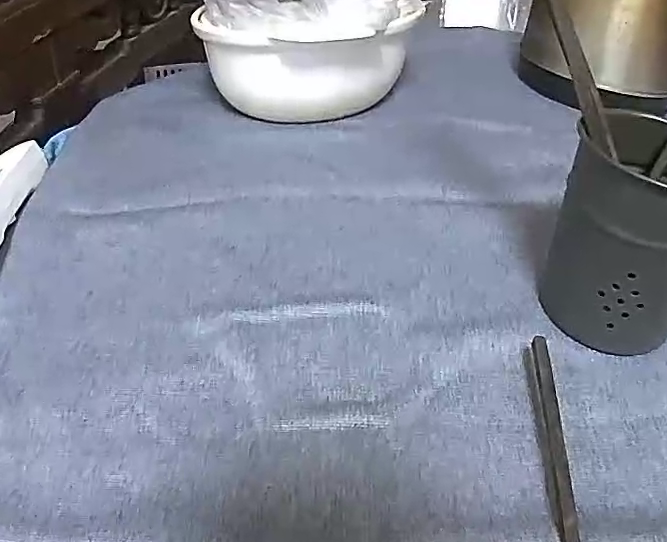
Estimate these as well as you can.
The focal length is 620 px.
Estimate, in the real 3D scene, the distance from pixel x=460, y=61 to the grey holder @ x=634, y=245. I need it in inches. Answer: Roughly 16.2 in.
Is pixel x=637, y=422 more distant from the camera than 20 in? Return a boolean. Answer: false
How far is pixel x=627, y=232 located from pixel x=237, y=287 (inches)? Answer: 7.7 in
